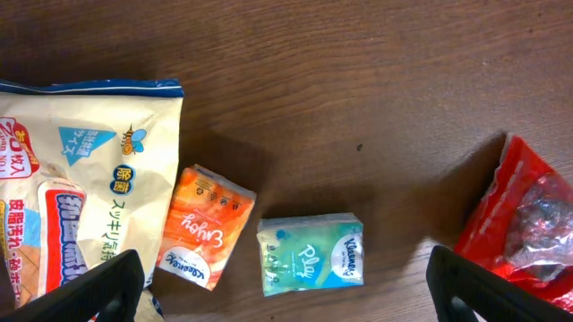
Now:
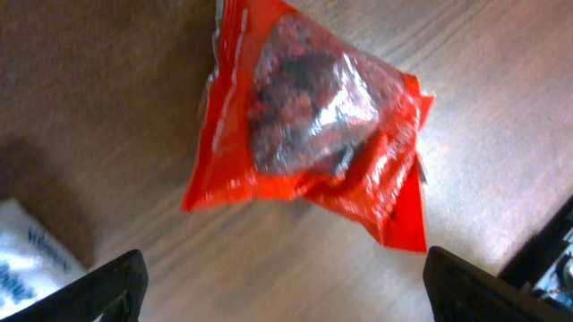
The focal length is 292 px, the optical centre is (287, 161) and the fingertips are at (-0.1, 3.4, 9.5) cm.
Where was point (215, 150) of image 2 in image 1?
[482, 233]
